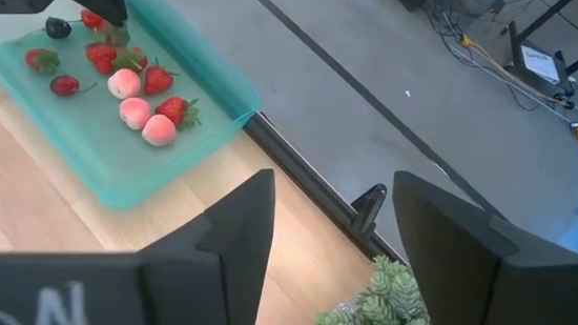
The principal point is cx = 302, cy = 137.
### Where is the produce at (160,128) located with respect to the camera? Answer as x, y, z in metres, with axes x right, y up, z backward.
(-0.147, 0.007, -0.356)

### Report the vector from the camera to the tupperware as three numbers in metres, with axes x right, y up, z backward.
(-0.182, -0.033, -0.348)

